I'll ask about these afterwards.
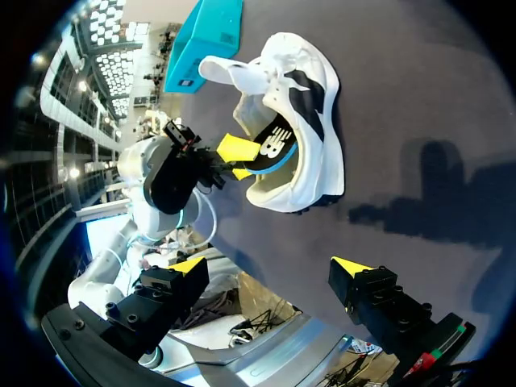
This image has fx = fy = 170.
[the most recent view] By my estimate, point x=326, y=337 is 46.1 centimetres from the camera.
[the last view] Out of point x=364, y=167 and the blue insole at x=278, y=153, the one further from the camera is point x=364, y=167.
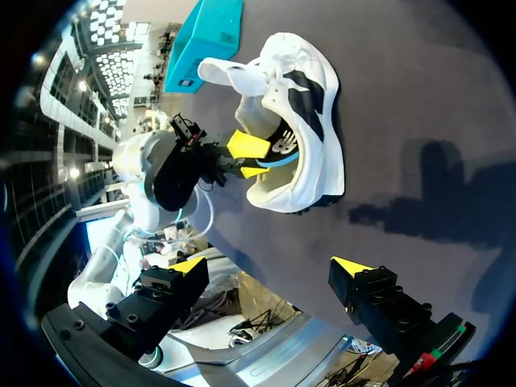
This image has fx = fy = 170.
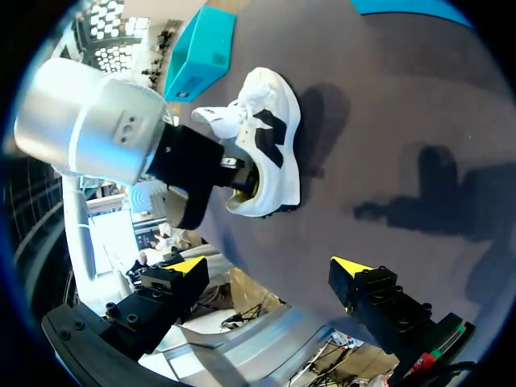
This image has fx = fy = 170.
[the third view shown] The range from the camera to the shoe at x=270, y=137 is 25.2 centimetres.
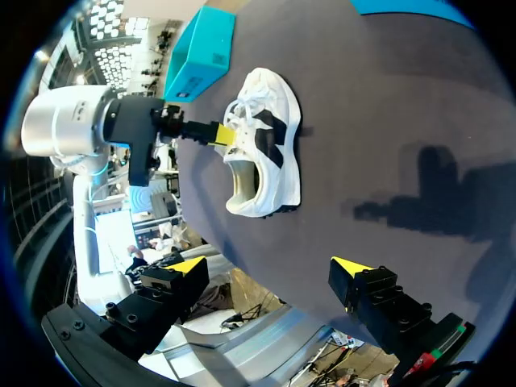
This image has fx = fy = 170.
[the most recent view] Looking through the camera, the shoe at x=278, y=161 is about 26.5 centimetres away.
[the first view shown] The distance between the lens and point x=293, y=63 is 16.5 centimetres.
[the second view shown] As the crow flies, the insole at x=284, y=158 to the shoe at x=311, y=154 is 2.8 centimetres.
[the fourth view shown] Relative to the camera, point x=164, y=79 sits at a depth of 437.4 centimetres.
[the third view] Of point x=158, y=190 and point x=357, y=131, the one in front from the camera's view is point x=357, y=131.
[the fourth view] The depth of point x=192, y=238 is 377.5 centimetres.
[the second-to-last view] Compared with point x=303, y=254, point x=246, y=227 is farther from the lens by 12.6 centimetres.
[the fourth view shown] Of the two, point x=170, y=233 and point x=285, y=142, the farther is point x=170, y=233.
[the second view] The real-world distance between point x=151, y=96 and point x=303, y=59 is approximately 809.1 centimetres.
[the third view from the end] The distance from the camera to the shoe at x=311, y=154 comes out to 16.6 centimetres.
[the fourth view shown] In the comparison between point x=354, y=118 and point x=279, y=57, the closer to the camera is point x=354, y=118.
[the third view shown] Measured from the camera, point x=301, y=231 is 31.7 centimetres away.
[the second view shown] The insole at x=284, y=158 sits 16.7 centimetres from the camera.
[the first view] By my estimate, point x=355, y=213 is 21.2 centimetres from the camera.
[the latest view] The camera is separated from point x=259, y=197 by 25.7 centimetres.
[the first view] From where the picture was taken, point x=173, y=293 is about 6.2 centimetres away.
